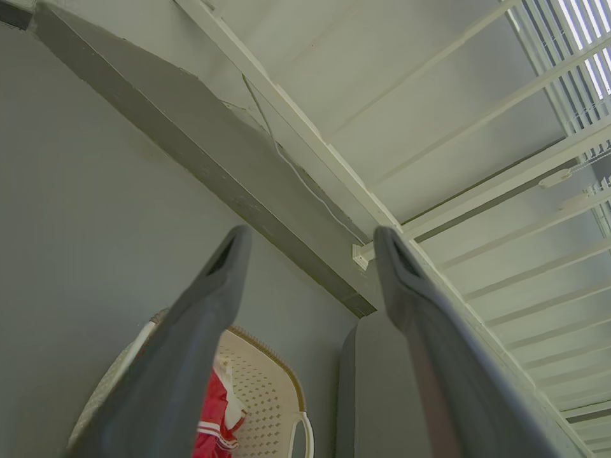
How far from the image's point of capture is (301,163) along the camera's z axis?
1.059m

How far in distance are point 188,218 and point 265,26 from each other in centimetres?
52.9

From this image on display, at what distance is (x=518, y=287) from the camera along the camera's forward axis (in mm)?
1097

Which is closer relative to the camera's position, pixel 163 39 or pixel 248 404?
pixel 248 404

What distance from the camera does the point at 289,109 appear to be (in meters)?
0.744

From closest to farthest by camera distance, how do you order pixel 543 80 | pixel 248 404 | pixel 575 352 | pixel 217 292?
pixel 217 292
pixel 248 404
pixel 543 80
pixel 575 352

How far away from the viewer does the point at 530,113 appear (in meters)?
0.858

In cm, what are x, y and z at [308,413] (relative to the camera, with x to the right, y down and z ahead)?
(0.6, 38.9, 65.5)

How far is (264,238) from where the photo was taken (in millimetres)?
828

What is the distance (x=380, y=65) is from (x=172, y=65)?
56.9 centimetres

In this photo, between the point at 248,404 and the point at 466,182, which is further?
the point at 466,182

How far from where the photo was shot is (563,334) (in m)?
1.203

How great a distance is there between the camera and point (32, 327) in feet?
1.251

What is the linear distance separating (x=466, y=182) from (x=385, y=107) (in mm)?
379

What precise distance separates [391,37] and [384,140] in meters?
0.290

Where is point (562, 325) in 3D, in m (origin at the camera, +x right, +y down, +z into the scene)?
(0.998, 0.375, 1.185)

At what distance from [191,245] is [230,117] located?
0.411m

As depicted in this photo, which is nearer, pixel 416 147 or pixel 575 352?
pixel 416 147

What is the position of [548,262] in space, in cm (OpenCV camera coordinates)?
(79.3, 10.9, 99.9)

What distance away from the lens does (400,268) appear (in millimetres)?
85

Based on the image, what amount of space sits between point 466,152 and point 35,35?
3.699 feet

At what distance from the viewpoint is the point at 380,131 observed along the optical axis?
961mm

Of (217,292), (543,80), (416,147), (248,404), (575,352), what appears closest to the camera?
(217,292)
